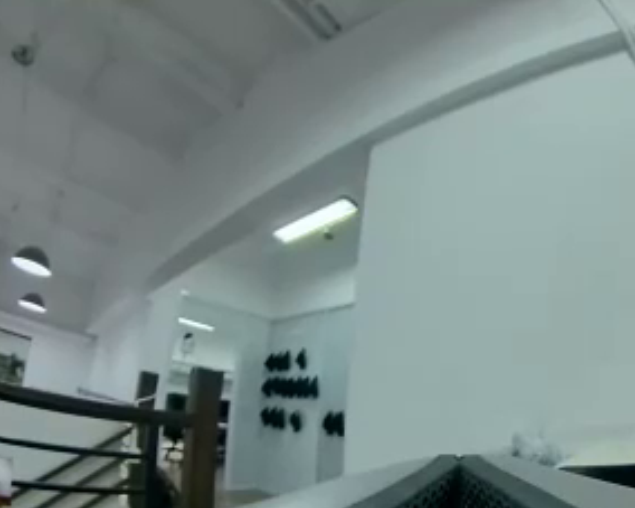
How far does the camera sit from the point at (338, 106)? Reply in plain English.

The point at (338, 106) sits about 1.62 metres away.

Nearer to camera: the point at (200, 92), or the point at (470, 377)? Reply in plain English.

The point at (470, 377), by the look of it.

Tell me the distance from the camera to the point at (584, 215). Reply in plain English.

I'd say 0.61 metres.

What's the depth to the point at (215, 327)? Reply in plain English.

The camera is 4.23 metres from the point at (215, 327).

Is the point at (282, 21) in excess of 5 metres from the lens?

nope

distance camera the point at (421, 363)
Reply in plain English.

That's 0.80 metres.

